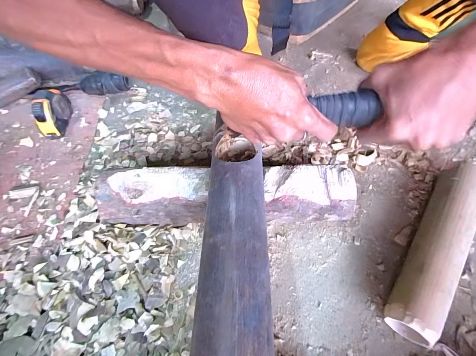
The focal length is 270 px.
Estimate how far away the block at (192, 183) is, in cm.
34.0
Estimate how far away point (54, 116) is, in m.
0.421
